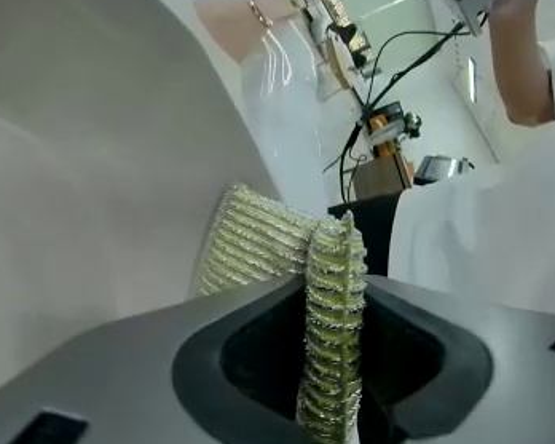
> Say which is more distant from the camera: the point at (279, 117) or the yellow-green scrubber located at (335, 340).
The point at (279, 117)
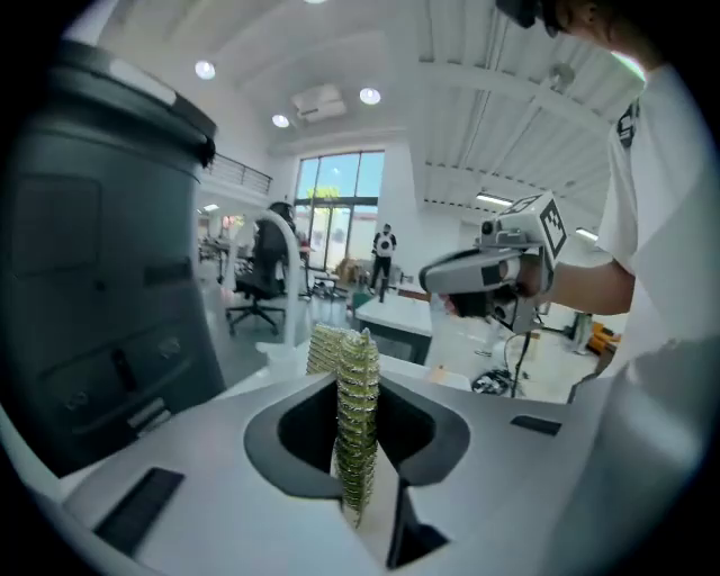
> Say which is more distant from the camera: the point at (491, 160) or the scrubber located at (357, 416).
The point at (491, 160)
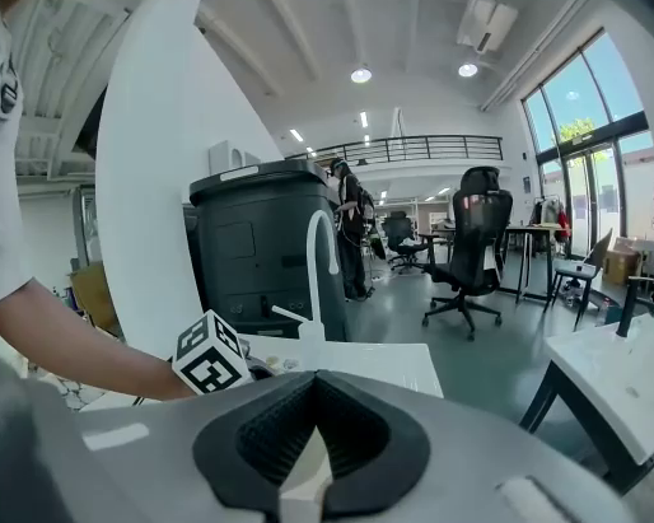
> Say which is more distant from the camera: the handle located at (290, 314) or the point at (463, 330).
The point at (463, 330)
